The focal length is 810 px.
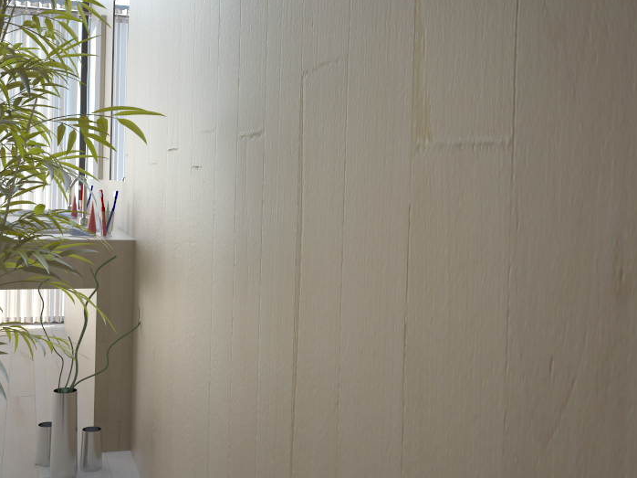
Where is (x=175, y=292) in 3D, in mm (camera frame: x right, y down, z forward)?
(-379, 143, 2136)

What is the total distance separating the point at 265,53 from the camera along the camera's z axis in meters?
1.36

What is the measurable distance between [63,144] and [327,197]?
442cm

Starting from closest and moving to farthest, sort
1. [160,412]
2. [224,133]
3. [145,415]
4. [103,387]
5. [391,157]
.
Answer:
1. [391,157]
2. [224,133]
3. [160,412]
4. [145,415]
5. [103,387]

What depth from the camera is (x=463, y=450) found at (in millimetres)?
756

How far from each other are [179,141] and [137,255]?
0.86 m

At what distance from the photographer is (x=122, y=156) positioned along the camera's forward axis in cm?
337

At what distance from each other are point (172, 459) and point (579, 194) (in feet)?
5.78

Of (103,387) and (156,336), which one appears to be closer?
(156,336)

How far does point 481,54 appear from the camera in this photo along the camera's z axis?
2.37ft

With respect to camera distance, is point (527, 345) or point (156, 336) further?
point (156, 336)

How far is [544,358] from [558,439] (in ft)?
0.20

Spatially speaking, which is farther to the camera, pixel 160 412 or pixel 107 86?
pixel 107 86

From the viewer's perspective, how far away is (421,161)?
830mm

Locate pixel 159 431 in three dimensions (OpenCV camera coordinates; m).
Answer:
(-0.46, 0.56, 2.36)

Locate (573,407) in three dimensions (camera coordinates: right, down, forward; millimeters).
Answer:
(185, 122, 609)

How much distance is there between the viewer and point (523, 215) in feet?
2.18

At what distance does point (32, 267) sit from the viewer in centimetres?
174

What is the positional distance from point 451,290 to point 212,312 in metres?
1.02

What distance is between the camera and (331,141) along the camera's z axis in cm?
107

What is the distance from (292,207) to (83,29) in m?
4.50

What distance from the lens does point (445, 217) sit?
2.57 ft

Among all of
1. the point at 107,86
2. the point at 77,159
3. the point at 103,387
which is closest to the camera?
the point at 103,387
